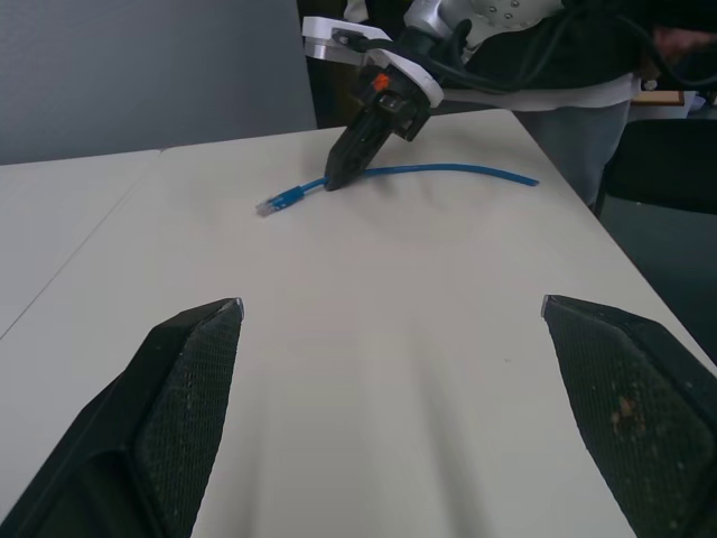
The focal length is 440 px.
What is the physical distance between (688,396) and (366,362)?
0.592 ft

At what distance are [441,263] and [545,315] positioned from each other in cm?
19.2

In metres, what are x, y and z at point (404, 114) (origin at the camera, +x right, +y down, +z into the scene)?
(0.035, -0.119, 0.336)

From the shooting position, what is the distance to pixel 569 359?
92 mm

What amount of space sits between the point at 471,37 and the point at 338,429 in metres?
0.309

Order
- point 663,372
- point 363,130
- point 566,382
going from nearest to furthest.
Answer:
1. point 663,372
2. point 566,382
3. point 363,130

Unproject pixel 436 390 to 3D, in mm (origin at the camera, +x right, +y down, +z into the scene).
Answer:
(38, 59, 215)

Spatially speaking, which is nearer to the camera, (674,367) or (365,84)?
(674,367)

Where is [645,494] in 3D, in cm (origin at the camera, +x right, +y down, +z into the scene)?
(4.5, 3.5, 6.8)

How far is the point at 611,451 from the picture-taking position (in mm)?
76

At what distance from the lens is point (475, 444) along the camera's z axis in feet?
0.625

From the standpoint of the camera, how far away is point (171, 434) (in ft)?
0.216

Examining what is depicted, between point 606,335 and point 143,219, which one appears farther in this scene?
point 143,219

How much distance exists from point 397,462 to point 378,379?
0.046 m

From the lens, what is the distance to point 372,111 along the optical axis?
0.347m

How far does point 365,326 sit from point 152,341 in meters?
0.186

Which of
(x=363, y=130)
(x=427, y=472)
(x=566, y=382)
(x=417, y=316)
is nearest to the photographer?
(x=566, y=382)

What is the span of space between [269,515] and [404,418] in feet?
0.231

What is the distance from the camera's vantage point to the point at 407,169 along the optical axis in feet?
1.327

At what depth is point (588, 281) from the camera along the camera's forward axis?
0.882ft

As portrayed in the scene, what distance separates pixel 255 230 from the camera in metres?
0.352

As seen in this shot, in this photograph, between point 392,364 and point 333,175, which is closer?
point 392,364

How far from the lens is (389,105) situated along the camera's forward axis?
0.331m
